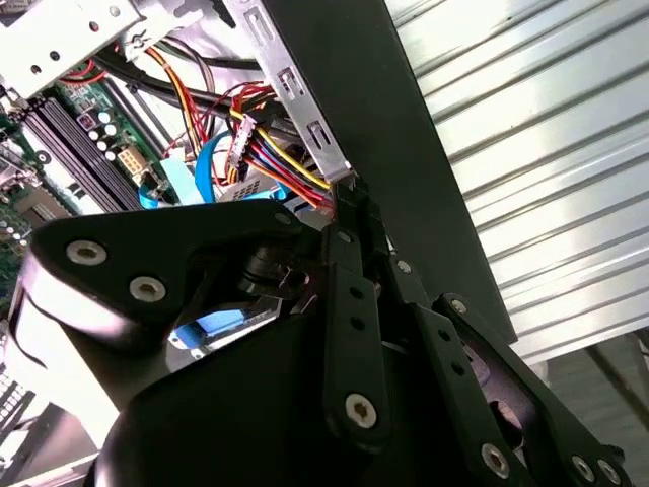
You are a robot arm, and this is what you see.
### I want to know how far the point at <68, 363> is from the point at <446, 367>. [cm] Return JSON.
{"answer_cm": 7.2}

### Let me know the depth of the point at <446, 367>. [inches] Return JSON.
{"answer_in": 3.3}

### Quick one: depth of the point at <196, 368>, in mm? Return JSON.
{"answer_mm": 67}

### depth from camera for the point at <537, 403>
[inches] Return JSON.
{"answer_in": 3.7}

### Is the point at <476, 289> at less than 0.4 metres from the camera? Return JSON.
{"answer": true}

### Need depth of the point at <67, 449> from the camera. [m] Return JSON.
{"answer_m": 0.321}

